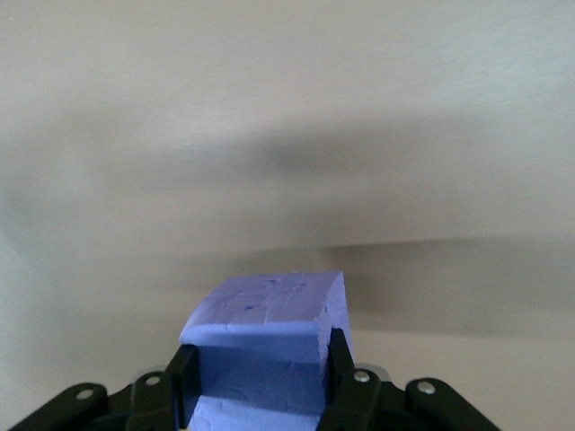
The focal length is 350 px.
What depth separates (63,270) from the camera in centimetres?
33.1

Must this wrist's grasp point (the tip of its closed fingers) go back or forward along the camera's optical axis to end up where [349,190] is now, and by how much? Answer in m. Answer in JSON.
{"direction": "forward", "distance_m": 0.049}

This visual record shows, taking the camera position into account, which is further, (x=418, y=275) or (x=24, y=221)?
(x=24, y=221)

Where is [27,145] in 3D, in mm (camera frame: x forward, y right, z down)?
(301, -229, -63)

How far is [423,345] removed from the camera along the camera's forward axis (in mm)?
224

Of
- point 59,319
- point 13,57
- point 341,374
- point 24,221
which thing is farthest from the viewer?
point 59,319

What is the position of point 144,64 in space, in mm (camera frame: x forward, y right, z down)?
(238, -100, -105)

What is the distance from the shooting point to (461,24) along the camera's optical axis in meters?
0.170

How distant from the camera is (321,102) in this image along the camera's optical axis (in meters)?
0.204

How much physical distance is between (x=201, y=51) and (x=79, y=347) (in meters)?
0.321

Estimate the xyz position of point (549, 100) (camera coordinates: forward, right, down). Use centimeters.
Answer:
(16.6, 12.5, -5.6)

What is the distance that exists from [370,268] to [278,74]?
132 millimetres

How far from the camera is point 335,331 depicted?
149 millimetres

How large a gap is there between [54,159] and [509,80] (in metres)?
0.334

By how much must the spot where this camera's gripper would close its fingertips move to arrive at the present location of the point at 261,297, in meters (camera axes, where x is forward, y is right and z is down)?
(-0.018, -0.001, -0.026)

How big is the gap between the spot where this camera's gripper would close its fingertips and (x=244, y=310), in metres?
0.036

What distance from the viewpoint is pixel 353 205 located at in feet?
0.703

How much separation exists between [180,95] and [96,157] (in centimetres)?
9.7

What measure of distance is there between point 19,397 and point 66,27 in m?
0.438

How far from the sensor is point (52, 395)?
0.401m

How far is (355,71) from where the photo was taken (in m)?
0.193

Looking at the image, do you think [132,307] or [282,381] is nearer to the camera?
[282,381]

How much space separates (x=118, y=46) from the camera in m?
0.241

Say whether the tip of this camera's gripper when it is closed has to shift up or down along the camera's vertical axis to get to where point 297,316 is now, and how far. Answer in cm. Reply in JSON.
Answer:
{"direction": "up", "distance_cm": 2.4}

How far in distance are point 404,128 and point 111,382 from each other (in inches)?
14.47

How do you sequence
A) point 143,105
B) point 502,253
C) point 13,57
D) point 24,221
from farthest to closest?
point 24,221 → point 13,57 → point 143,105 → point 502,253
